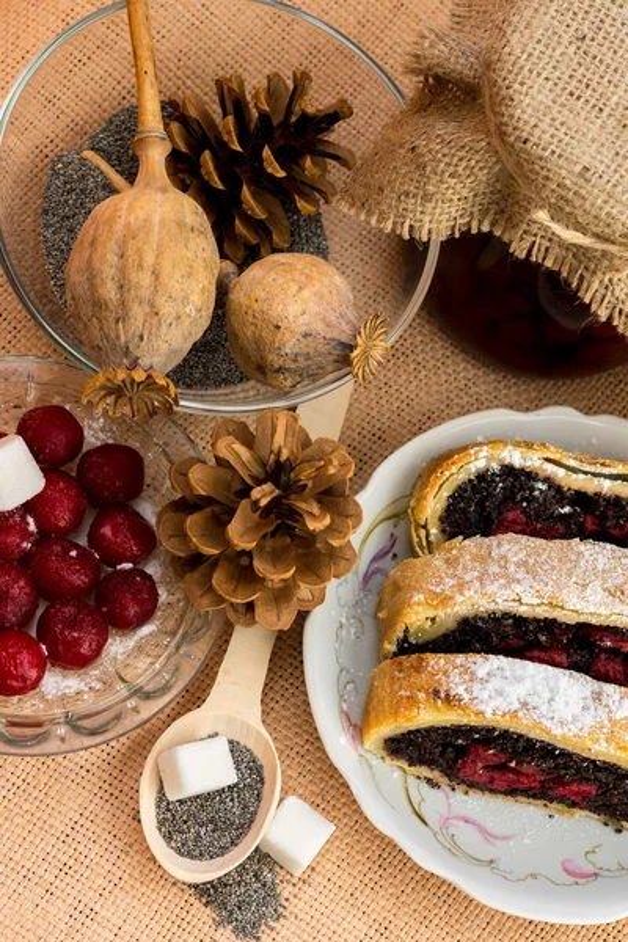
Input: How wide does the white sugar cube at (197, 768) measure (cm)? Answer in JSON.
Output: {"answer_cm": 2.0}
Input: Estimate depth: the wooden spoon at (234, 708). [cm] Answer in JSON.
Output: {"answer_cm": 47.9}
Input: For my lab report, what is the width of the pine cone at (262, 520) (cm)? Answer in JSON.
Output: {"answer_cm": 5.4}
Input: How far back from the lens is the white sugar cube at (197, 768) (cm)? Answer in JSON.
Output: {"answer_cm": 47.0}
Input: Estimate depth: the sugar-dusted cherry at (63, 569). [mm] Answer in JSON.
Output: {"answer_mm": 444}
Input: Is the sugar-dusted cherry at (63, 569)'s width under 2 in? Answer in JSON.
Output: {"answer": true}
